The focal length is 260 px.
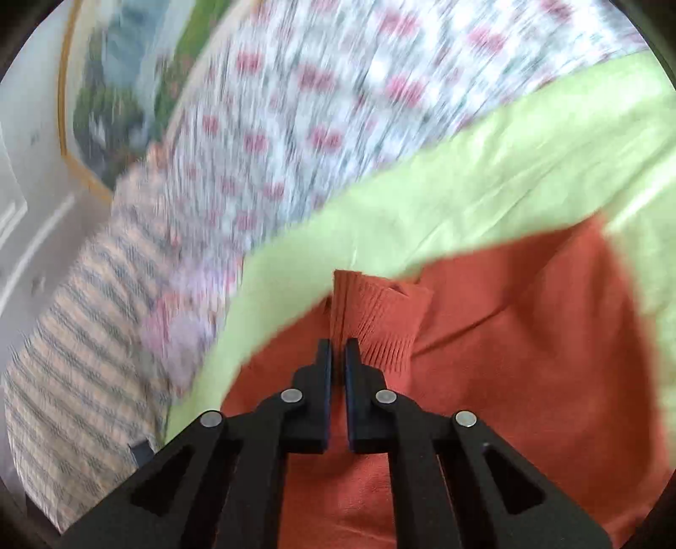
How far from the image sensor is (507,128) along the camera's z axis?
8.51 inches

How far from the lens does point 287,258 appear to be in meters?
0.49

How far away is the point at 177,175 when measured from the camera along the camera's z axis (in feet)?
1.72

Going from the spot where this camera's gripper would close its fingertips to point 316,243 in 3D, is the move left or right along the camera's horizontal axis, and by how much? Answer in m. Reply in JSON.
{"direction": "left", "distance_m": 0.033}

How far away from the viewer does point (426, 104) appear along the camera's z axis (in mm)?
277

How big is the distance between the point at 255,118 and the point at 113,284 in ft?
1.93

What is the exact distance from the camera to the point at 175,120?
61.9 centimetres

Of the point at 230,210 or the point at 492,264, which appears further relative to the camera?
the point at 230,210

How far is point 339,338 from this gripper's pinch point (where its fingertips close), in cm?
0.7

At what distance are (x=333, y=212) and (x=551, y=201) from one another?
332mm

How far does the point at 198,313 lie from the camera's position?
2.086 ft

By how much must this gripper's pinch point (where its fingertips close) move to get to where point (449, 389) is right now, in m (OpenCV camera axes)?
(0.084, 0.046, 0.040)

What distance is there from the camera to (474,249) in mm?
215

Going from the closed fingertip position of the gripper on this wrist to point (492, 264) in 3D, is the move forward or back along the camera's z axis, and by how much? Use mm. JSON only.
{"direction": "forward", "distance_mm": 64}

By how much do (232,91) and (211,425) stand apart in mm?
453

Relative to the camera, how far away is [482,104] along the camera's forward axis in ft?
0.80

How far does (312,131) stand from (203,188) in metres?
0.31

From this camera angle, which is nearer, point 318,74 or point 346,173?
point 318,74

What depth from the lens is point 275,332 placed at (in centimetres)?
41.3

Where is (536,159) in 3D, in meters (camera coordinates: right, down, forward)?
(0.203, -0.121, 0.184)

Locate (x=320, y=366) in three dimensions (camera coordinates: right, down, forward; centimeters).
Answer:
(-0.6, 3.4, 9.8)

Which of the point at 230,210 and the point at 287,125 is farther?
the point at 230,210

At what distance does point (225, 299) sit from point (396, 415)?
0.66m

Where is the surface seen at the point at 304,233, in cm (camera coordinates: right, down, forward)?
(-5.7, -8.5, 47.5)

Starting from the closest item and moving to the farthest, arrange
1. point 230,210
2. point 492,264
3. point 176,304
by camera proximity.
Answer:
point 492,264
point 230,210
point 176,304

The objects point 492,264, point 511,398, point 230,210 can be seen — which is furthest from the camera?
point 230,210

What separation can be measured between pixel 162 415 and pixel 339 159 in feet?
2.53
